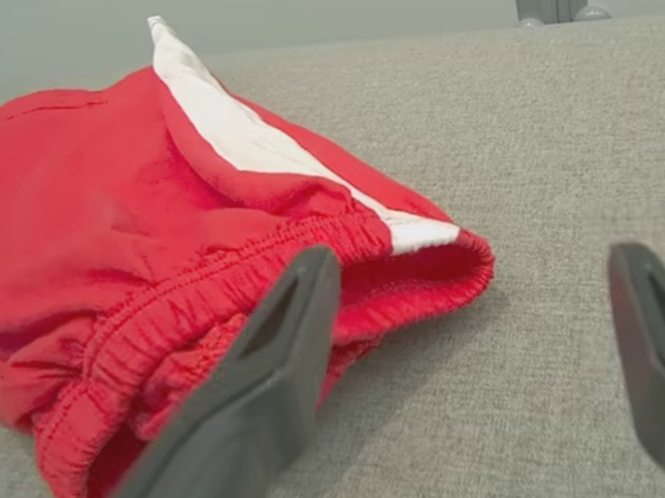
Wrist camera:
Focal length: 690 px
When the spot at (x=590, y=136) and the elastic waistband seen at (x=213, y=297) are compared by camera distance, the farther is the spot at (x=590, y=136).
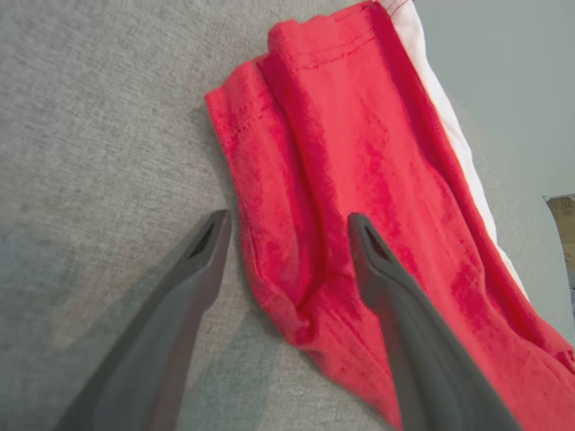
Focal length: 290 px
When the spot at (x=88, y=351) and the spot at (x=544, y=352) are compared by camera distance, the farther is the spot at (x=544, y=352).
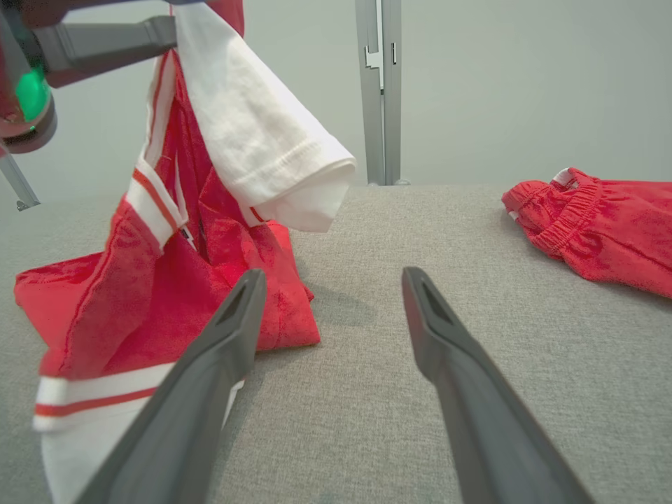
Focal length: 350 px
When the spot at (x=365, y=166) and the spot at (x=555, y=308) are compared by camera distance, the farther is the spot at (x=365, y=166).
